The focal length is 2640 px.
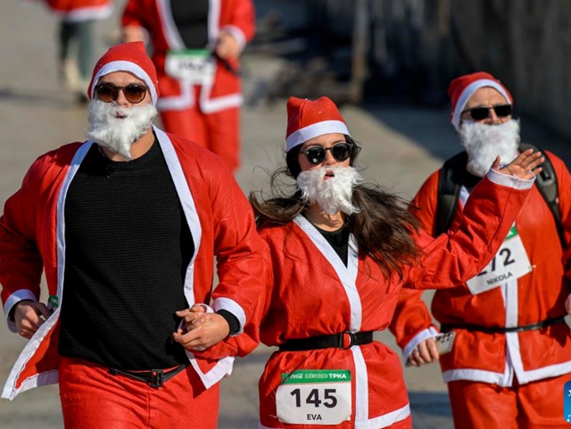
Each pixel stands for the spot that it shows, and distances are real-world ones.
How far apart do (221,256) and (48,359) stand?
0.68 metres

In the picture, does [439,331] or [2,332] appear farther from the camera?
[2,332]

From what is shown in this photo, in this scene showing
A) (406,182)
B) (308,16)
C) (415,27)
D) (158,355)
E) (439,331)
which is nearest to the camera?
(158,355)

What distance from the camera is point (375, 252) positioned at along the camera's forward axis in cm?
871

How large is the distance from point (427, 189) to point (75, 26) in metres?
19.1

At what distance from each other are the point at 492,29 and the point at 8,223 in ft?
65.7

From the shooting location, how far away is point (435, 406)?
13202mm

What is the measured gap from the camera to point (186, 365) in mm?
8529

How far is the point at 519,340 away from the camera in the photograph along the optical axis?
9.86m

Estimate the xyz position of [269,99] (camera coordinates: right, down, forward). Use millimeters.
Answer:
(-174, -1278, 29437)

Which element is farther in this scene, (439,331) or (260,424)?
(439,331)

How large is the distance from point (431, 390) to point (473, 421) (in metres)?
3.87

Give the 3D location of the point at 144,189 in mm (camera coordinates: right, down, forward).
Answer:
(-451, -81, 8426)

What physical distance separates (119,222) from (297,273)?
646 mm

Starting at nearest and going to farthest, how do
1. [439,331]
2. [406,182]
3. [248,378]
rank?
[439,331]
[248,378]
[406,182]

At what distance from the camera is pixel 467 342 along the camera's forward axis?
32.7 feet

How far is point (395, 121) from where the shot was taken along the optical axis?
90.8 ft

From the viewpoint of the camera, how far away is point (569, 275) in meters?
9.94

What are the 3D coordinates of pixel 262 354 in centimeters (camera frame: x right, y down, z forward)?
(-13, 79, 1498)

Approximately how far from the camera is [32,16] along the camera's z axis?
42561 millimetres

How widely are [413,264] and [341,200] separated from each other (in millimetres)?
408

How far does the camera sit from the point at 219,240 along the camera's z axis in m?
8.56

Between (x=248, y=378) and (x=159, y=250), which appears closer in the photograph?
(x=159, y=250)
